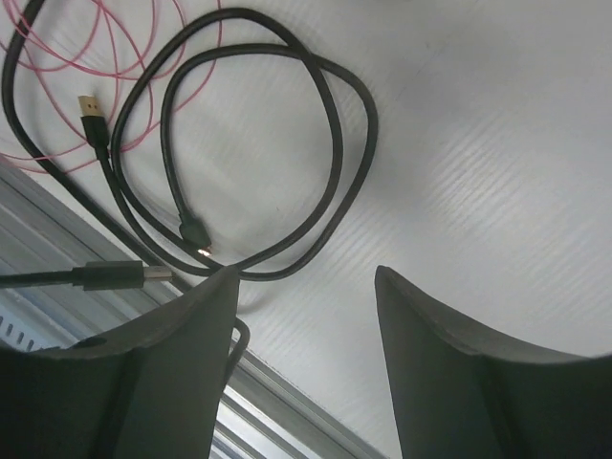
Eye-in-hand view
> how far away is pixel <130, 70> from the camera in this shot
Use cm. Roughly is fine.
Somewhere near 22cm.
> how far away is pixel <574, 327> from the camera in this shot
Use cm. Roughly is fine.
Somewhere near 21cm.
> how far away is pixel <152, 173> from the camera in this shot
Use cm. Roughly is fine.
Somewhere near 24cm.
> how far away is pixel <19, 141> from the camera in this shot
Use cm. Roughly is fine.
Somewhere near 25cm.
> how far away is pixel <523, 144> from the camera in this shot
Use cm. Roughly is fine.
Somewhere near 19cm.
